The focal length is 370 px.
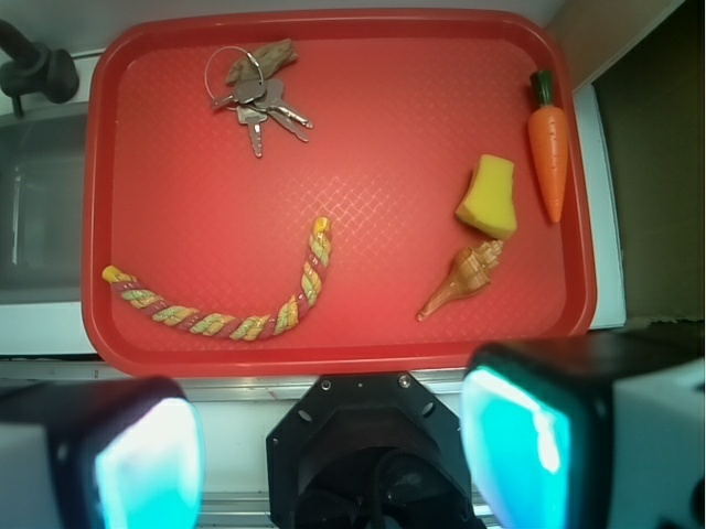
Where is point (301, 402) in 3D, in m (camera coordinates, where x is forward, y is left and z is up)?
(0.268, 0.025, -0.099)

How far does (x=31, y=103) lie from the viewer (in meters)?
0.303

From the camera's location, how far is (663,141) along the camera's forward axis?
0.254m

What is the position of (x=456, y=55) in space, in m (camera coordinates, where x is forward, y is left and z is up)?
(0.312, -0.107, 0.190)

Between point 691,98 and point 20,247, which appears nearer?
point 691,98

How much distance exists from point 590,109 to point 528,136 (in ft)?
0.259

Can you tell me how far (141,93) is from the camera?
1.002ft

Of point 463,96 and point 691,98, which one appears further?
point 463,96

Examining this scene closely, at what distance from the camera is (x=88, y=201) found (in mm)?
282

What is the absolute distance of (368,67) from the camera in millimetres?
310

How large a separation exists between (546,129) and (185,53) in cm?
31.4

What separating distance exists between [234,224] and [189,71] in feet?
0.474

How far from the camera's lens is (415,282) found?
11.59 inches

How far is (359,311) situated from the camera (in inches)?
11.50

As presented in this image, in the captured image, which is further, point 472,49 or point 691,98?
point 472,49

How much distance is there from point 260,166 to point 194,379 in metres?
0.180

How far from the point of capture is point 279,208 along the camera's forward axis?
29.8cm

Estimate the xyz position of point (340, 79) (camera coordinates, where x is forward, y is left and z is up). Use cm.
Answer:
(30.8, -0.4, 16.3)

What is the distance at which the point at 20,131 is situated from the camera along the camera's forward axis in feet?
0.987

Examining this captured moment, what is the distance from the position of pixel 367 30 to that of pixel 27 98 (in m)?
0.316

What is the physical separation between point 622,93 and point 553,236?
0.460 ft
